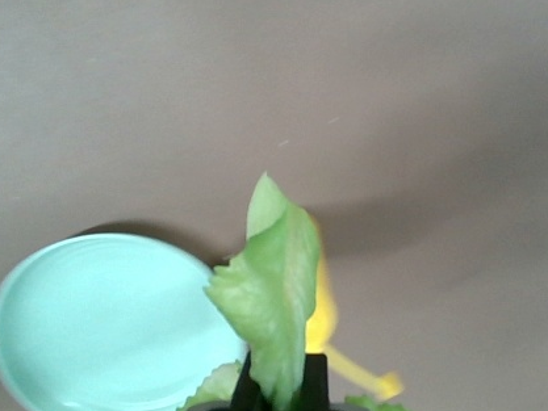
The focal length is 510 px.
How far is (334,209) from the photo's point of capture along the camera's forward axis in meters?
0.41

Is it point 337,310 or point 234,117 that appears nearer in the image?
point 234,117

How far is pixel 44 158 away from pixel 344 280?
257mm

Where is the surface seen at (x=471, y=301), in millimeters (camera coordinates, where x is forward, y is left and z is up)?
(439, -176, -86)

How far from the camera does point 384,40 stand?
368 mm

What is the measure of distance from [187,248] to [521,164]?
0.923 feet

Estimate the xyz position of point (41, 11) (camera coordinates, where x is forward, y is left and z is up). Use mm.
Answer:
(367, 161, 136)

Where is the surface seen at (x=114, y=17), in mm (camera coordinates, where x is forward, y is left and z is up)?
(368, 111, 133)

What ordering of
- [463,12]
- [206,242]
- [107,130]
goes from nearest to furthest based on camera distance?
[463,12] → [107,130] → [206,242]

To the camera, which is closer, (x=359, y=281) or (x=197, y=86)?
(x=197, y=86)

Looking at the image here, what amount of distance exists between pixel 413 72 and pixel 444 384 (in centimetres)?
29.2

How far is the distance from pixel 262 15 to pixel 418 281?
0.827 feet

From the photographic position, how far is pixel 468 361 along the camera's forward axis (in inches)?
18.15

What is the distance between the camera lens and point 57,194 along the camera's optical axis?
0.41 metres

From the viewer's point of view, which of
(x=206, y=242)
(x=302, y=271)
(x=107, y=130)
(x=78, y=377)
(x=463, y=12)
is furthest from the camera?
(x=78, y=377)

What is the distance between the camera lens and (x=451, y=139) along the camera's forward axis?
39.1 cm

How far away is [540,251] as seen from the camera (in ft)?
1.39

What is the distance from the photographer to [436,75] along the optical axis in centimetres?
37.5

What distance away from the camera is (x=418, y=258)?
424mm

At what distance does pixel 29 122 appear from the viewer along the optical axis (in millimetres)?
394

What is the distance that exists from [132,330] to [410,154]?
0.903ft

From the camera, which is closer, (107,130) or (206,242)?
(107,130)

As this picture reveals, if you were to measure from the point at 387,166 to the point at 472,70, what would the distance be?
9.8 centimetres
